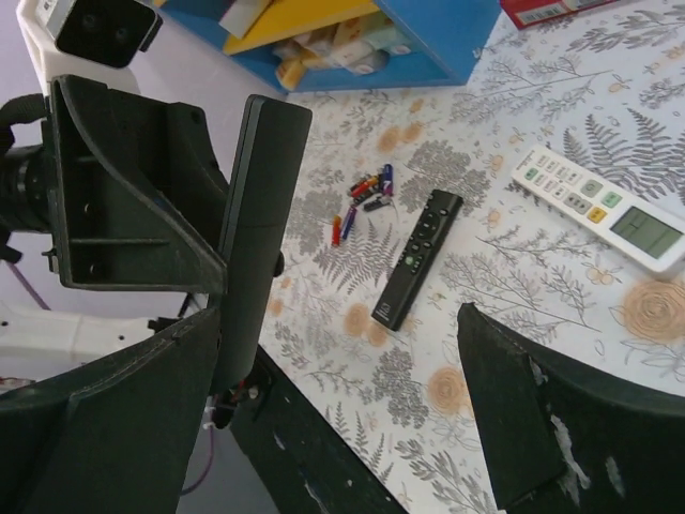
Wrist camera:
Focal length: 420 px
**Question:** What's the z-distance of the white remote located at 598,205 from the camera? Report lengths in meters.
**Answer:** approximately 0.303 meters

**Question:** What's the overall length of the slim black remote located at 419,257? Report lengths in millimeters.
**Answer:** approximately 148 millimeters

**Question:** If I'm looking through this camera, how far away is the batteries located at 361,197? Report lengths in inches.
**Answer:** approximately 21.4 inches

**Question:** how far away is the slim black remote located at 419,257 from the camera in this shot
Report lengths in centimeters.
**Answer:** approximately 42.3 centimeters

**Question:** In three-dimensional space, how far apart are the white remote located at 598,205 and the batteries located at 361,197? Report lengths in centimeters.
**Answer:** approximately 29.3 centimeters

